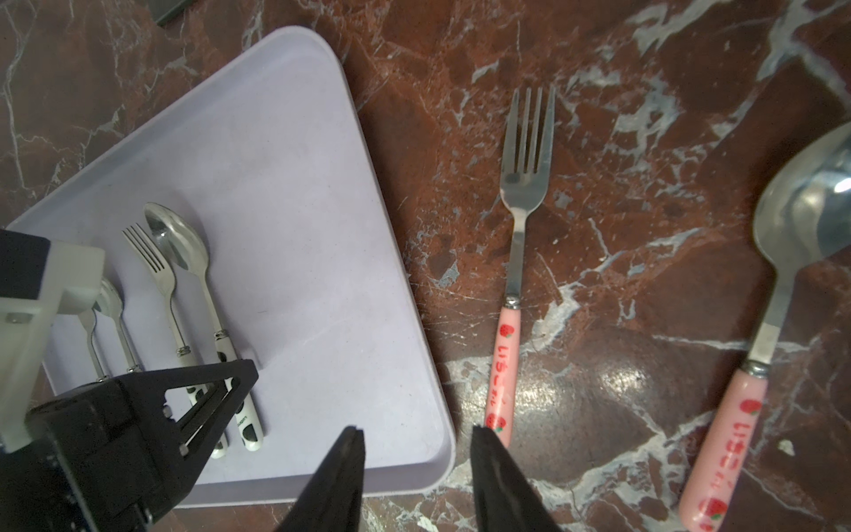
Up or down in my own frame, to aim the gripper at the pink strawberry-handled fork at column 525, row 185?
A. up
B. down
A
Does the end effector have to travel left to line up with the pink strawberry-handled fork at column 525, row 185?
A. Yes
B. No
B
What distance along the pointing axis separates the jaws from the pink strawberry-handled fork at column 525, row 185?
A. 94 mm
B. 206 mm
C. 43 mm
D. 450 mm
A
